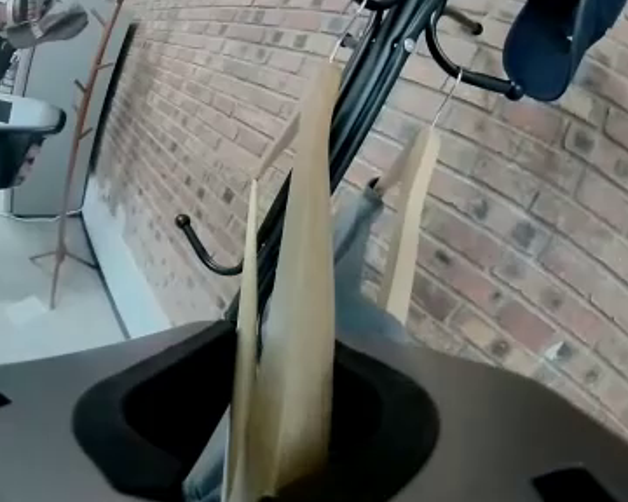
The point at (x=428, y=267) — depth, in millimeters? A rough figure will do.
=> 489 mm
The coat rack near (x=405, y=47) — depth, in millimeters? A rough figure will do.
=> 185 mm
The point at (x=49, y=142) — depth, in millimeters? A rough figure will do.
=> 1017 mm
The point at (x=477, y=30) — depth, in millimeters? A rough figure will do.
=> 299 mm
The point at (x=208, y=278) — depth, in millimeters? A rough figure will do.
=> 815 mm
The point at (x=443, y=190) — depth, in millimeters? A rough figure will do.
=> 454 mm
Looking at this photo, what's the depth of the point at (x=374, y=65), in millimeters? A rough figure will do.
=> 203 mm
